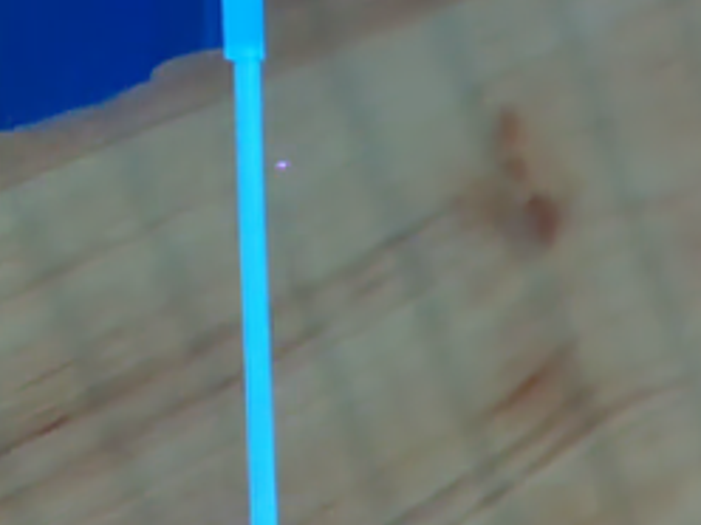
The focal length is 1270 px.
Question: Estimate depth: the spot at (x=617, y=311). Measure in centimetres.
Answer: 46.8

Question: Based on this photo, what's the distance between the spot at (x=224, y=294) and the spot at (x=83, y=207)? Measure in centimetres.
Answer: 5.9

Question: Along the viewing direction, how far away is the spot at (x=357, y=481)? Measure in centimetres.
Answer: 46.1

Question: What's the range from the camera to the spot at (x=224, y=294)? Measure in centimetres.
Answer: 45.1

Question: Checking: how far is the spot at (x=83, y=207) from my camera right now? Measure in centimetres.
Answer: 44.3

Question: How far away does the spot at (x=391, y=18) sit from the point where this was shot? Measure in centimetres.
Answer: 45.2

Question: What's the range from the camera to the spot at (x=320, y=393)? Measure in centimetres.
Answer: 45.7

